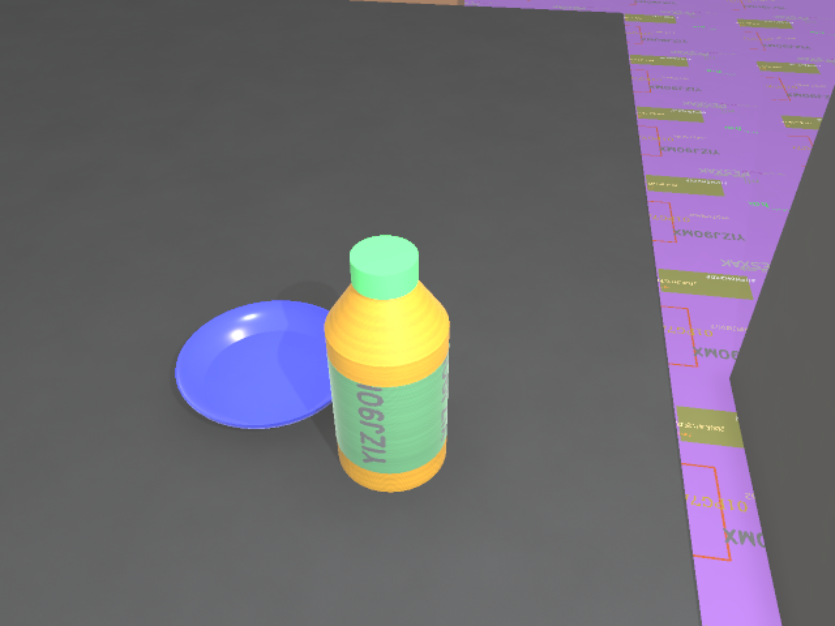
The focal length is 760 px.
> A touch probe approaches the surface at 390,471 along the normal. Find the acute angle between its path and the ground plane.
1 degree.
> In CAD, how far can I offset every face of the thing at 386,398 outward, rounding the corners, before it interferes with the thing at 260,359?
0.010m.
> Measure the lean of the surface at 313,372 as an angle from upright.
90 degrees.
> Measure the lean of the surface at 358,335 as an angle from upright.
33 degrees.
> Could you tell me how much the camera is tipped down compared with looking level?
40 degrees.
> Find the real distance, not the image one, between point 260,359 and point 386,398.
0.144m.
